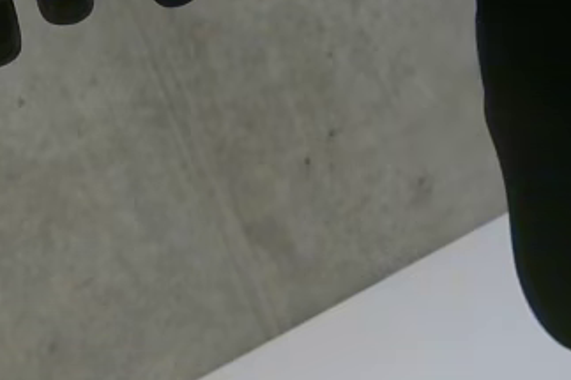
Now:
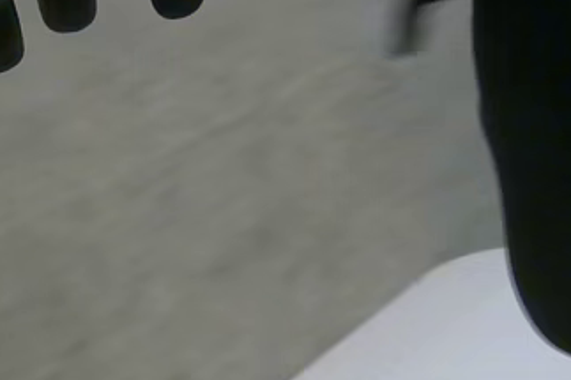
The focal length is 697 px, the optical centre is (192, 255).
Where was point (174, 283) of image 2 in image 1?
[441, 77]
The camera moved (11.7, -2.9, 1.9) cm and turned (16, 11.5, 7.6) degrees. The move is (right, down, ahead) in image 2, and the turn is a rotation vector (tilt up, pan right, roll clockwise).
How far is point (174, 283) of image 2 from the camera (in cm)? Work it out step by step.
In image 1: (441, 77)
Lens distortion: small
Without the rotation = (441, 77) rotated by (-16, -11.5, -7.6) degrees = (275, 259)
Shift in x = 275 - 174 = 101 px
Pixels from centre = 275 - 192 = 83 px
Depth = (focal length × move right - pixels from centre × move ahead) / shift = (697 × 11.7 - 83 × 1.9) / 101 = (8154.9 - 157.7) / 101 = 7997.2 / 101 = 79.2 cm
